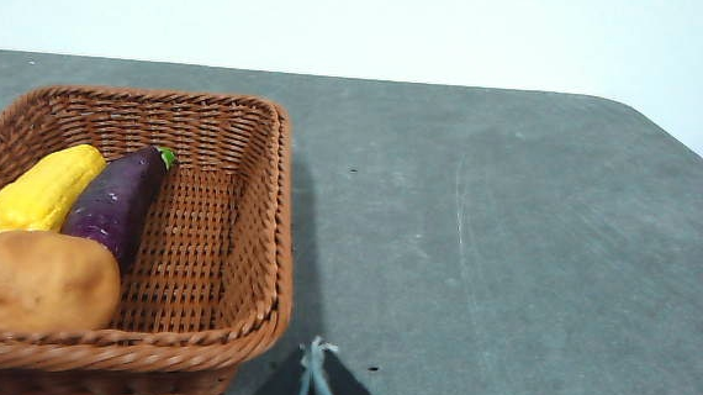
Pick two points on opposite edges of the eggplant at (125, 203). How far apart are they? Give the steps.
Actual size ≈ 3.6 cm
Opposite edges: (90, 183), (145, 215)
Size in the image = sqrt((145 - 90)^2 + (215 - 183)^2) = 64 px
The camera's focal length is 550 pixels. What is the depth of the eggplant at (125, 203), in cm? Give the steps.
Distance from the camera = focal length * actual size / size in the image = 550 * 3.6 / 64 = 30.9 cm
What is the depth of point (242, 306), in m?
0.264
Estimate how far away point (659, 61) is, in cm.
69.7
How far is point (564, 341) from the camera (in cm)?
32.2
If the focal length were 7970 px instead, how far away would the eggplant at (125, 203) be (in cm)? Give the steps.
Distance from the camera = focal length * actual size / size in the image = 7970 * 3.6 / 64 = 448.3 cm
